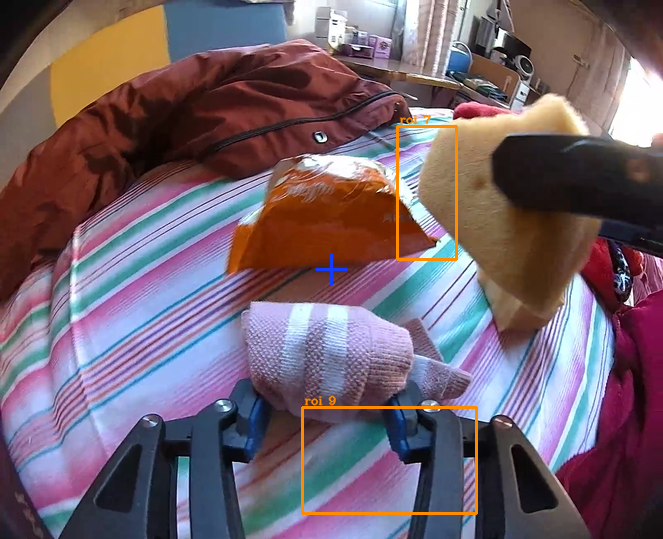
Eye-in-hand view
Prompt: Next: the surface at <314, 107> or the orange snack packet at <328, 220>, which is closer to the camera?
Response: the orange snack packet at <328, 220>

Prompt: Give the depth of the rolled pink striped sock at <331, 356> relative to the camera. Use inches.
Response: 3.2 inches

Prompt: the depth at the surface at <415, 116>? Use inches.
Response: 13.2 inches

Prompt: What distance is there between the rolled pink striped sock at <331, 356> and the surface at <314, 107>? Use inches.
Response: 10.5 inches

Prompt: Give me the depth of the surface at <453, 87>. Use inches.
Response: 27.5 inches

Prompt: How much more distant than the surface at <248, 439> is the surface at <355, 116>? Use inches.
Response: 7.1 inches

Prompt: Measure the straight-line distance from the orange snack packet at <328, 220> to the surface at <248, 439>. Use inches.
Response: 4.3 inches

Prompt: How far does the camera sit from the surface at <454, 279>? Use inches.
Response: 6.4 inches

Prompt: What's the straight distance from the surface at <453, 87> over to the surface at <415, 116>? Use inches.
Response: 29.1 inches

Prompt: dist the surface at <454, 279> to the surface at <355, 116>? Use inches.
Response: 8.6 inches

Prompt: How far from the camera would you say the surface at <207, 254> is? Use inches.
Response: 6.3 inches

